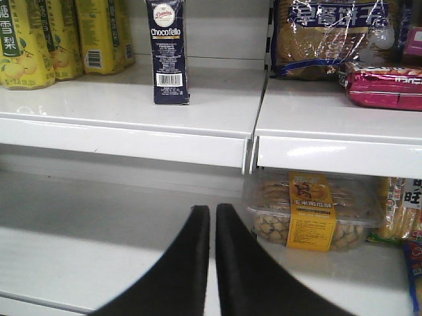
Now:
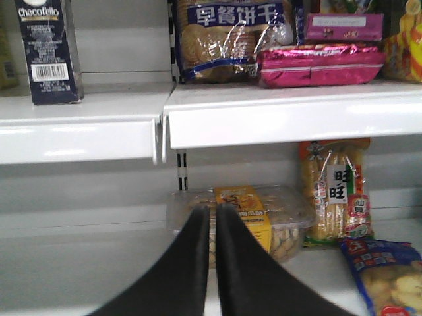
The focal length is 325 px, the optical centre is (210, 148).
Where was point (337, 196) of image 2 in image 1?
[411, 201]
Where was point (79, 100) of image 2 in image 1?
[188, 102]
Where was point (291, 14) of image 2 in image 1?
[396, 16]
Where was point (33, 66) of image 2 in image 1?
[157, 74]
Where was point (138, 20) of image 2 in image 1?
[240, 10]
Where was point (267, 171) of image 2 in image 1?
hidden
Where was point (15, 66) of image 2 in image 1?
[133, 46]
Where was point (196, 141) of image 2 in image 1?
[279, 163]
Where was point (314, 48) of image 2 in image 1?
[407, 74]
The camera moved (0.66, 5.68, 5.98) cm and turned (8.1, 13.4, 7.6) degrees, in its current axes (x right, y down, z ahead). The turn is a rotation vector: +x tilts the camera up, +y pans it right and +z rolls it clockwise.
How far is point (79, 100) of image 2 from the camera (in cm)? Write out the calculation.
Match in image 1: (188, 102)
Lens distortion: small
With the camera's turn undone = (188, 102) rotated by (-8.1, -13.4, -7.6) degrees = (107, 156)
Parallax in y = 156 - 100 = 56 px
Pixels from centre = 156 - 148 = 8 px
Depth = (focal length × move down - pixels from centre × move ahead) / parallax = (325 × 5.68 - 8 × 5.98) / 56 = (1846 - 47.84) / 56 = 1798.16 / 56 = 32.1 cm
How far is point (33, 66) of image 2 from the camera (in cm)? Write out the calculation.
Match in image 1: (157, 74)
Lens distortion: small
With the camera's turn undone = (157, 74) rotated by (-8.1, -13.4, -7.6) degrees = (69, 131)
Parallax in y = 131 - 66 = 65 px
Pixels from centre = 131 - 148 = -17 px
Depth = (focal length × move down - pixels from centre × move ahead) / parallax = (325 × 5.68 - (-17) × 5.98) / 65 = (1846 - (-101.66)) / 65 = 1947.66 / 65 = 30.0 cm
